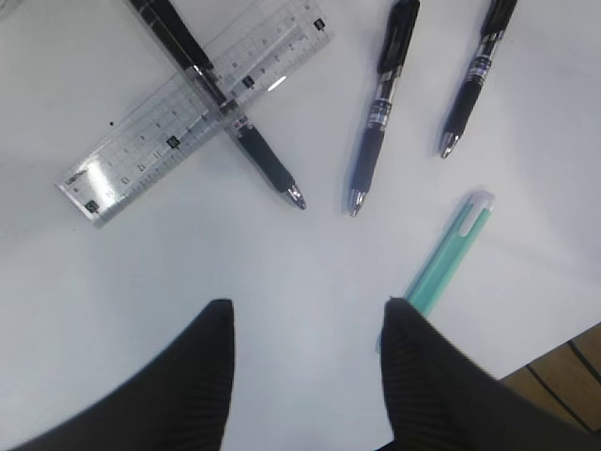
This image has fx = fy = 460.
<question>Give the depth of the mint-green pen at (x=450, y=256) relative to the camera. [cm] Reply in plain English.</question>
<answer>The camera's distance to the mint-green pen at (x=450, y=256) comes out to 29.9 centimetres.</answer>
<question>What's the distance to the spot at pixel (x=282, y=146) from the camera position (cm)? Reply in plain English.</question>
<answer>From the lens, the spot at pixel (x=282, y=146) is about 26.3 centimetres away.</answer>
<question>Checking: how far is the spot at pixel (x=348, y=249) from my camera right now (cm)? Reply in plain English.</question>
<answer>Measured from the camera, the spot at pixel (x=348, y=249) is 28.1 centimetres away.</answer>
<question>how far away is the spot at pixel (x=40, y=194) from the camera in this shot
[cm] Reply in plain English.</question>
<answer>In camera coordinates, the spot at pixel (x=40, y=194) has a depth of 21.8 centimetres.</answer>
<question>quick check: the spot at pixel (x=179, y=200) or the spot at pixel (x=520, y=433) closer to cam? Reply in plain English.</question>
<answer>Checking the spot at pixel (x=179, y=200) against the spot at pixel (x=520, y=433), the one with less depth is the spot at pixel (x=520, y=433).</answer>
